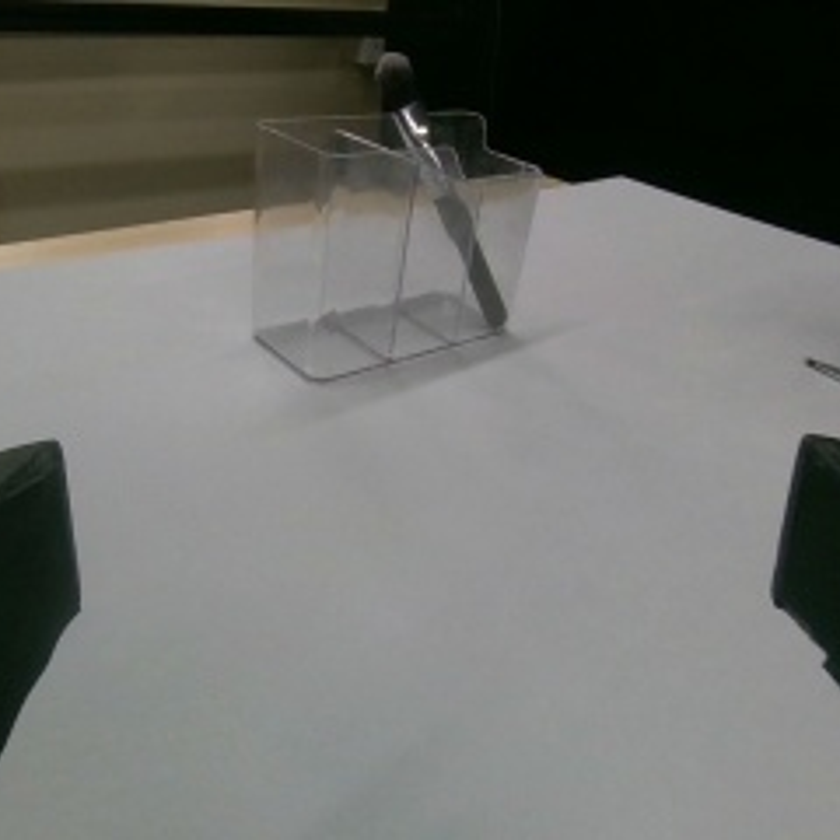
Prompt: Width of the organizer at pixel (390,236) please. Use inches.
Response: Best guess: 5.1 in.

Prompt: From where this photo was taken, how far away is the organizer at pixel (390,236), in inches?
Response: The camera is 12.6 in from the organizer at pixel (390,236).

